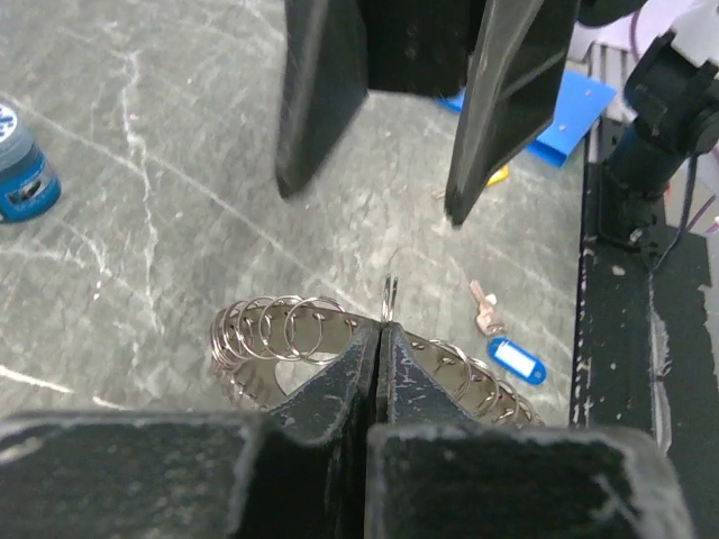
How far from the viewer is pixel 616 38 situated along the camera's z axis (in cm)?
65.8

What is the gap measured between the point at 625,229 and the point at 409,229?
0.684ft

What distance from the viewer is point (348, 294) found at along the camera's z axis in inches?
15.43

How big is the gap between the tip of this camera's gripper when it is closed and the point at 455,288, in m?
0.264

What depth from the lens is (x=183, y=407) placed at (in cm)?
33.2

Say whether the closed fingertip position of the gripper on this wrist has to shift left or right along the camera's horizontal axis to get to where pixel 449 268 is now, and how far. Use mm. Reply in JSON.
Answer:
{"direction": "right", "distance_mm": 71}

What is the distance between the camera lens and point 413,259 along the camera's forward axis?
0.417 m

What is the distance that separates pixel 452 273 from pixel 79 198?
1.059 feet

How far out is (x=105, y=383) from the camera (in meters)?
0.339

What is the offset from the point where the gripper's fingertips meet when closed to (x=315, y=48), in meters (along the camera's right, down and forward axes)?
(-0.019, -0.079, -0.015)

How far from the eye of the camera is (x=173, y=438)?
0.034 meters

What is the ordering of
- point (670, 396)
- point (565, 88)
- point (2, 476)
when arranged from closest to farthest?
point (2, 476), point (670, 396), point (565, 88)

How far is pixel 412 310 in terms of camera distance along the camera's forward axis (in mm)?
387

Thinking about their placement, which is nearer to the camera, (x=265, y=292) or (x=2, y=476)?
(x=2, y=476)

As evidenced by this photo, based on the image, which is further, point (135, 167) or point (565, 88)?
point (565, 88)

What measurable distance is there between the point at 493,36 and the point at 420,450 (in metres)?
0.119

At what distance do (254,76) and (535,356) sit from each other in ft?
1.383

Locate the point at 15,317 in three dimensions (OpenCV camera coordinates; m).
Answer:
(-0.242, 0.034, 0.362)

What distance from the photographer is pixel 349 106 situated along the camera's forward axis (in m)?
0.168

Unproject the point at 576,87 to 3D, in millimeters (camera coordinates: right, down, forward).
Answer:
(260, -219, 558)

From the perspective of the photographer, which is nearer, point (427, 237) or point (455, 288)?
point (455, 288)

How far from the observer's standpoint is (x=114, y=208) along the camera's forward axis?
427 millimetres

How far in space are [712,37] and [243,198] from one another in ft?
1.323

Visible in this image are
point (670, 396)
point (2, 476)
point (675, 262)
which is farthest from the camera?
point (675, 262)

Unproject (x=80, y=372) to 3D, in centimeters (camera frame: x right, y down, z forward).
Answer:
(-18.7, 6.9, 34.2)

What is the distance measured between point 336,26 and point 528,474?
142 mm

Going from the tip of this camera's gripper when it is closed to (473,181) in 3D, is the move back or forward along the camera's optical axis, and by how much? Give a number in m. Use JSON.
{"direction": "back", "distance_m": 0.028}
